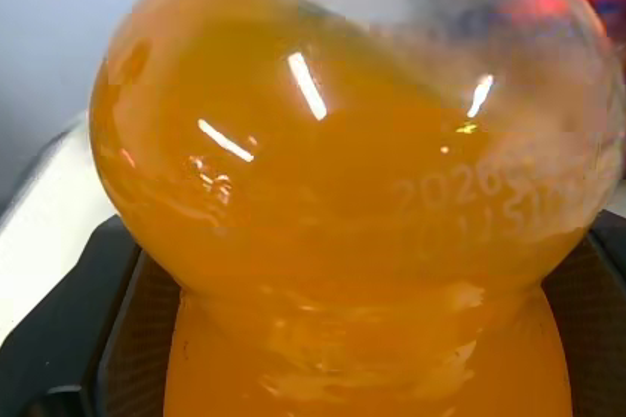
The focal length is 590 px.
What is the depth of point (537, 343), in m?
0.07
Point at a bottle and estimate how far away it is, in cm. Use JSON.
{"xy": [335, 355], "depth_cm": 6.8}
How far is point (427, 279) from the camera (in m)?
0.06
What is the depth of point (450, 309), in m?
0.07
